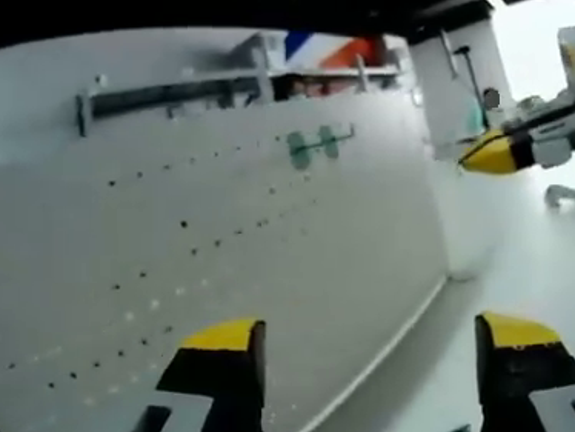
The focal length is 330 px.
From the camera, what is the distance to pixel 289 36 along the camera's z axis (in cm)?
353.3

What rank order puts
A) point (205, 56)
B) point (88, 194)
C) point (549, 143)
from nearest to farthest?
point (549, 143) → point (88, 194) → point (205, 56)

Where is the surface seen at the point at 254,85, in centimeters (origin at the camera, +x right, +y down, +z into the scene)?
(-35.0, -120.7, 291.7)

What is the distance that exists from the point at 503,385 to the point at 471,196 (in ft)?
3.712

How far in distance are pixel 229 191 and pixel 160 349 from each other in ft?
0.527

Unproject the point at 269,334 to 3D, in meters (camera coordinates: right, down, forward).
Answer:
(-0.023, 0.122, 0.326)

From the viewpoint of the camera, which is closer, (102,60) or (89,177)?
(89,177)

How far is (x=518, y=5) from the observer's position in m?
3.432

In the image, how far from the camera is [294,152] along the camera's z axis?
1.172 ft

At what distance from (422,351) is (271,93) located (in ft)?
8.287

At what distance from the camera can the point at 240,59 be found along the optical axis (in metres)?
2.904

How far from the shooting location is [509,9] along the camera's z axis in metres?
3.566

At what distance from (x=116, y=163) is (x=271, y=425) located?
300mm

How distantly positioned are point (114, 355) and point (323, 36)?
4.446m

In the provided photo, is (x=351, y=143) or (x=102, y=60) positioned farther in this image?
(x=102, y=60)

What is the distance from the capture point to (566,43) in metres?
0.151

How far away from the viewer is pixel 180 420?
0.210ft

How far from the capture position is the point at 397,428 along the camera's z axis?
0.985 ft

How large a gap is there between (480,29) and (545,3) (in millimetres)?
1291

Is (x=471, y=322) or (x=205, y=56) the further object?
(x=205, y=56)

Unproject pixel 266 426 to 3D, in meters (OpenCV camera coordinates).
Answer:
(-0.037, 0.233, 0.310)

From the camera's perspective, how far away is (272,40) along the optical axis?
9.249 feet

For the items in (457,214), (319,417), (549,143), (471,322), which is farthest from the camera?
(457,214)
